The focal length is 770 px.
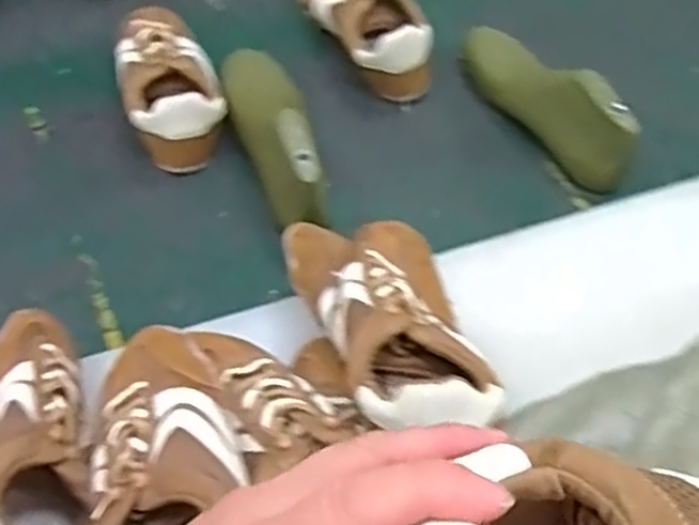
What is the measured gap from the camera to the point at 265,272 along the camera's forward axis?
0.76 m

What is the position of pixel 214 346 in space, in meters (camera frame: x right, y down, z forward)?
(-0.105, 0.066, 0.574)

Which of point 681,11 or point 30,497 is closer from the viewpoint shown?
point 30,497

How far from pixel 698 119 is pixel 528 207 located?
26.6 cm

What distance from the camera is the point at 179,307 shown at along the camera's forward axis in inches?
28.95

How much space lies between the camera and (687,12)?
3.618 feet

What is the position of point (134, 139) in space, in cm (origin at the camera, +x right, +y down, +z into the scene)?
(-24.2, -13.3, 84.8)

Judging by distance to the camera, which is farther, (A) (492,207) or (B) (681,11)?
(B) (681,11)

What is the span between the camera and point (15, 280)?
2.382 ft

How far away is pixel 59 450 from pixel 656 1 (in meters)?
0.98

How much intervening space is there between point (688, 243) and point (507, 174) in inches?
8.06

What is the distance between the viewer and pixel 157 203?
2.643 feet

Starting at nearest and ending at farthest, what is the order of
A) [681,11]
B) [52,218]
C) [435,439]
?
1. [435,439]
2. [52,218]
3. [681,11]

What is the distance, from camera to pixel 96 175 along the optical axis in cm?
81.1

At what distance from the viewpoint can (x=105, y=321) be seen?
0.71m

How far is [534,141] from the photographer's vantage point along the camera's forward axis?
932mm

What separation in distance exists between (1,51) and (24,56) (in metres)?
0.03

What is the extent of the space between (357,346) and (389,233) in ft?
0.47

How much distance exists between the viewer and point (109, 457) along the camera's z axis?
19.18 inches

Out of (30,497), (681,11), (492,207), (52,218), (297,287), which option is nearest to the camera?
(30,497)

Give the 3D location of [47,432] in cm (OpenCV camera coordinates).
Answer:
(-20.0, 11.3, 47.9)

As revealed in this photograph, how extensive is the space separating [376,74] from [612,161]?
0.28 metres
